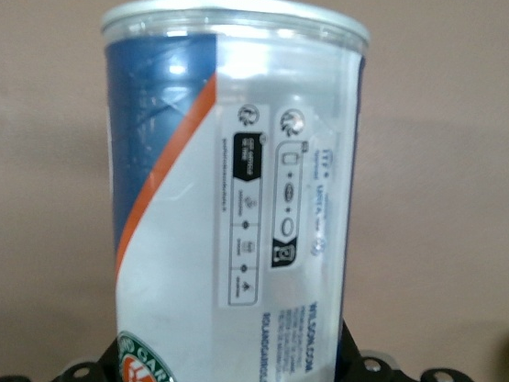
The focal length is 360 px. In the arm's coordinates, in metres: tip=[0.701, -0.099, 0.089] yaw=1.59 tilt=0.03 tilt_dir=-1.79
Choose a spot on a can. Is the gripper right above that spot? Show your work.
Can: at (233, 90)
Where the gripper would land: (247, 265)
Error right in the picture ≈ 0.007 m (measured in the arm's xy plane; from this camera angle, the point appears left of the landing spot)
Error up in the picture ≈ 0.093 m
Picture right, in the arm's axes = (cos(yaw), sin(yaw)) = (cos(1.59), sin(1.59)) = (-0.019, 1.000)
Picture up, in the arm's axes = (-sin(yaw), cos(yaw)) = (-1.000, -0.019)
Move = error right × picture right + error up × picture up = 0.007 × (-0.019, 1.000) + 0.093 × (-1.000, -0.019) = (-0.093, 0.005) m
New position = tip + move = (0.701, -0.099) + (-0.093, 0.005) = (0.608, -0.094) m
Distance to move = √((-0.093)² + 0.005²) = 0.093 m
Lined up (within 0.02 m)? 0.093 ≥ 0.02, so no
